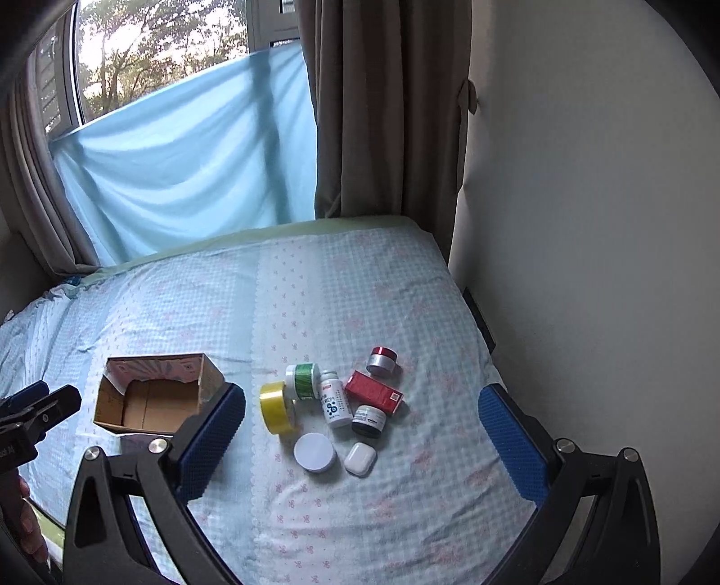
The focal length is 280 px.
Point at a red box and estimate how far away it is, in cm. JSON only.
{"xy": [361, 386], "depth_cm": 47.5}
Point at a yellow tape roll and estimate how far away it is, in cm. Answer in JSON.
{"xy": [276, 405], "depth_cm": 40.9}
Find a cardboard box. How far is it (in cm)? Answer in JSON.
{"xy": [148, 393], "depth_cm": 48.3}
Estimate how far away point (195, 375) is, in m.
0.495
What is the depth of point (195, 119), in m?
0.664
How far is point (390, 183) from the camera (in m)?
0.822
